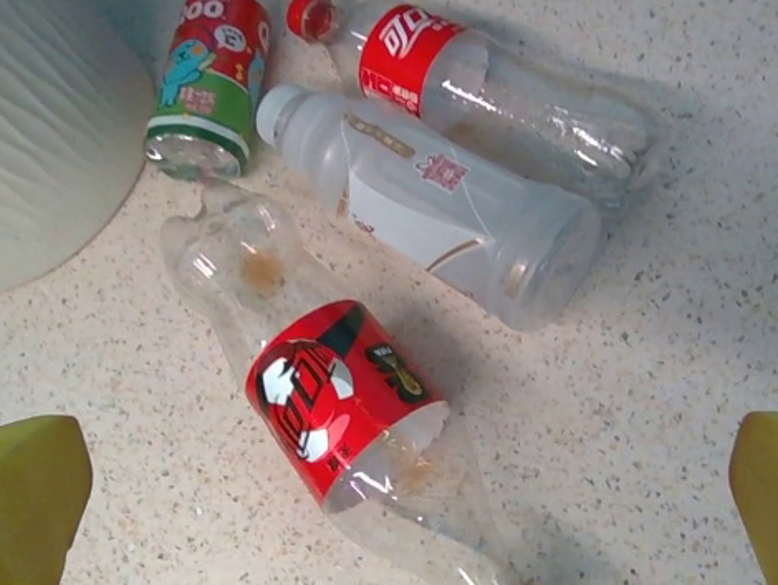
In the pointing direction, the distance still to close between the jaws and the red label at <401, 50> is 28.1 centimeters.
